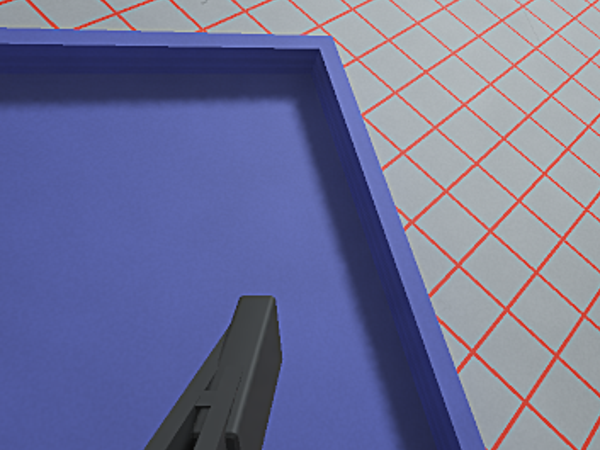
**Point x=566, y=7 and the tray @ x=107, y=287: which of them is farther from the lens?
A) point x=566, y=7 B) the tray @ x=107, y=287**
A)

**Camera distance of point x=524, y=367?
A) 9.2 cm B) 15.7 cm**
B)

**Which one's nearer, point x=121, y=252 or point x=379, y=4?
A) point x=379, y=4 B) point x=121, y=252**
B)

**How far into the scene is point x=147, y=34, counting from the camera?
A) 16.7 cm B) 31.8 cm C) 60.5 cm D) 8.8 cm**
A)

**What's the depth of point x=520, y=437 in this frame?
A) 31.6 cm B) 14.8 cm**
B)

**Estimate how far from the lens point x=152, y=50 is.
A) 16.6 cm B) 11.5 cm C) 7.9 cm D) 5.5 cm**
A)

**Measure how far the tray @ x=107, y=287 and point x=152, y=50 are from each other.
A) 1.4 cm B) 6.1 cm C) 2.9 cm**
B)

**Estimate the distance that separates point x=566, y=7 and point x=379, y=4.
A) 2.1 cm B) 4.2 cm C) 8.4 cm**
C)

